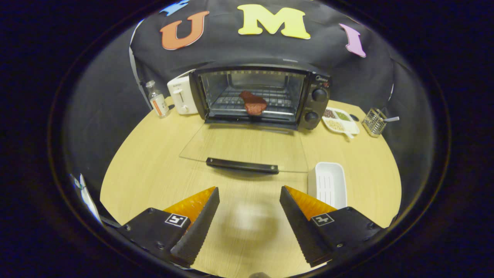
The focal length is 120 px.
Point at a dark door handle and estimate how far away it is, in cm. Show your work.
Position in the image: (242, 165)
Edge pixels: (205, 162), (279, 170)
Size in the image = √((279 − 205)² + (170 − 162)²) = 74 px
Physical size ≈ 13.6 cm
Depth = focal length × physical size / size in the image = 120 × 13.6 / 74 = 22.1 cm
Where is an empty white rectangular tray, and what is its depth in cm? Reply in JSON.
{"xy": [328, 184], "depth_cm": 21.0}
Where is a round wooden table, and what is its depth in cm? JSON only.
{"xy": [154, 170], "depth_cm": 25.0}
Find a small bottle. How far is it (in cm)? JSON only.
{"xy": [158, 100], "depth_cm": 36.6}
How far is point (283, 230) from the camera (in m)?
0.15
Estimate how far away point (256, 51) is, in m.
0.45
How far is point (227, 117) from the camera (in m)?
0.35
